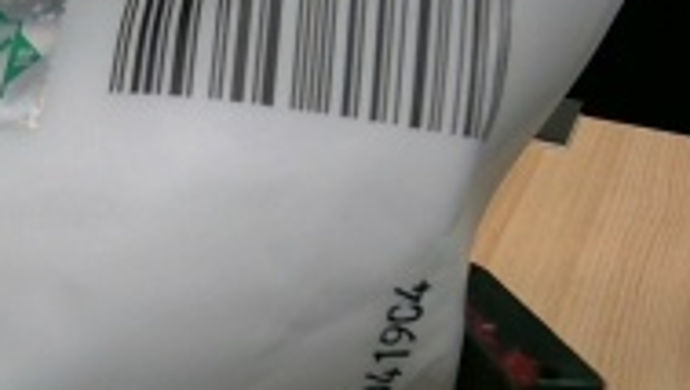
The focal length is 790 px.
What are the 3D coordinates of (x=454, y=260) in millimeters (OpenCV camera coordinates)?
(9, 6, 68)

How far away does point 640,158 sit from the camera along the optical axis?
0.381 m

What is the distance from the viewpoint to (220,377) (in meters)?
0.061

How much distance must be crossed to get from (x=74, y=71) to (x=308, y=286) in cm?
2.6

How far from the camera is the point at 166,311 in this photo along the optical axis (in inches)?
2.31

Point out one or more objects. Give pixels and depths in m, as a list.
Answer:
- pouch (38, 195): 0.059 m

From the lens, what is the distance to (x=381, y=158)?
0.064 m

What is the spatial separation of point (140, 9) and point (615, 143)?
35.3 centimetres

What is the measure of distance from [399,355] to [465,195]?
0.047 feet

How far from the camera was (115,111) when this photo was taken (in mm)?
61

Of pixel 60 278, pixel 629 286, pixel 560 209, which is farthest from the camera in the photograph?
pixel 560 209

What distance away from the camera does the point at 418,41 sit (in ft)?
0.218

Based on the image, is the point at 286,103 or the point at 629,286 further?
the point at 629,286

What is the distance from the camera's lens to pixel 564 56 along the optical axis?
0.070 meters

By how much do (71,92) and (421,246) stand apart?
31mm

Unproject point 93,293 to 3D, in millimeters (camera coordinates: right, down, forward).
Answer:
(-19, 7, 58)

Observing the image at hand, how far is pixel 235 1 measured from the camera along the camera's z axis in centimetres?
6.5
